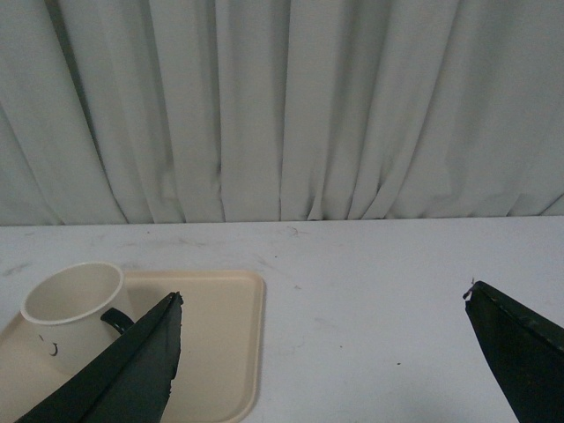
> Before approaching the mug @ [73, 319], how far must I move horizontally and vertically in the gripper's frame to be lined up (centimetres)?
20.0 centimetres to the left / 17.3 centimetres down
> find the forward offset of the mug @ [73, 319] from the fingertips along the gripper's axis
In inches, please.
6.0 inches
